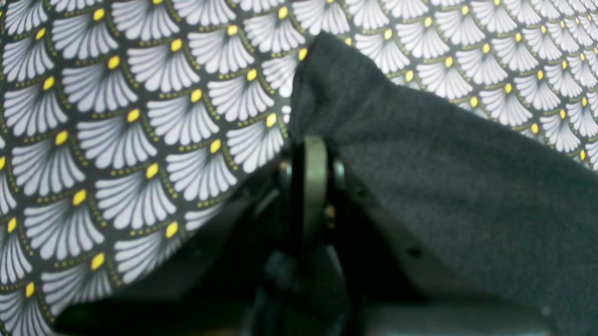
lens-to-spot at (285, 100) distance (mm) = 125
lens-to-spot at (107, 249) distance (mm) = 105
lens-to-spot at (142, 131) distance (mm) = 115
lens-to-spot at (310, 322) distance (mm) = 102
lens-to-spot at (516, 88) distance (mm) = 143
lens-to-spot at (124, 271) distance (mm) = 104
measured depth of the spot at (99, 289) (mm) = 101
